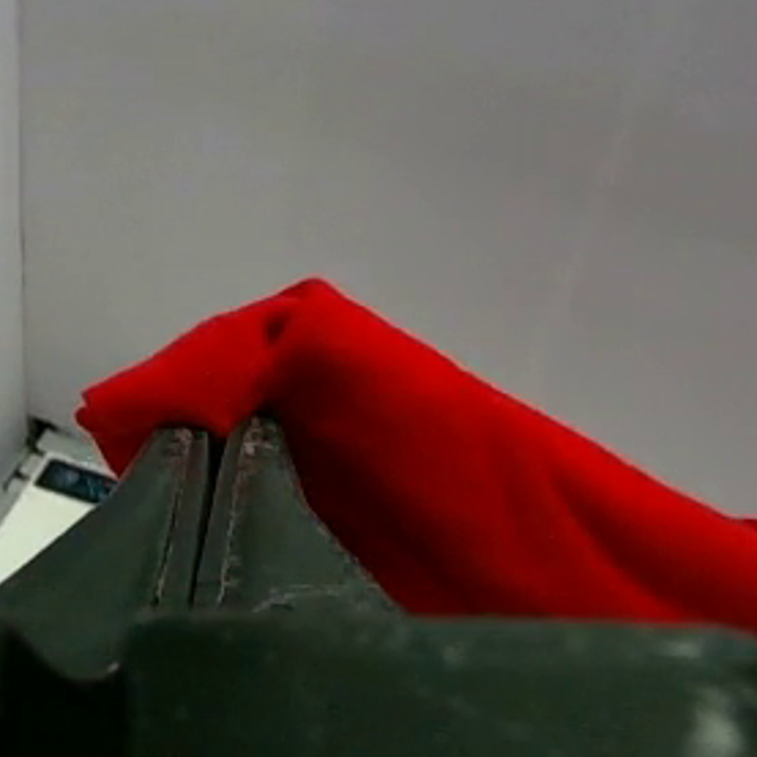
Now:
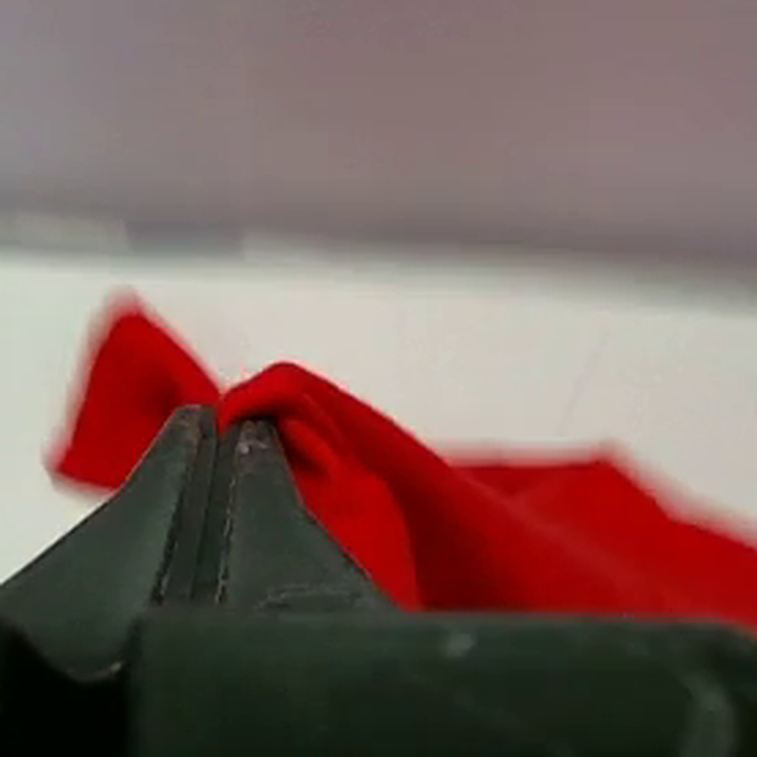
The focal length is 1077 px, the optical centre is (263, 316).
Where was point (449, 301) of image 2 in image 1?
hidden
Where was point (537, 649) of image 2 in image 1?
on the gripper
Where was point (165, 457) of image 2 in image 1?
on the gripper
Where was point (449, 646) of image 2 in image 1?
on the gripper
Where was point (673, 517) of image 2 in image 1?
out of view
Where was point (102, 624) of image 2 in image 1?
on the gripper
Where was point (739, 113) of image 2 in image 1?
out of view
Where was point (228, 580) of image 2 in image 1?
on the gripper
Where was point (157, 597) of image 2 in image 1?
on the gripper
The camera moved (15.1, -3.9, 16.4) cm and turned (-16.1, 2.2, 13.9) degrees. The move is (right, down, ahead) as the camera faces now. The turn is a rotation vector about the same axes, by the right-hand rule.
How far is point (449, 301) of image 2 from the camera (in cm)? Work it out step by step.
Match in image 1: hidden, so can't triangulate
Estimated depth ≈ 65.3 cm
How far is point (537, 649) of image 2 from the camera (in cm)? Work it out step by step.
Match in image 1: it moves with the camera, so can't triangulate
Estimated depth ≈ 3.4 cm
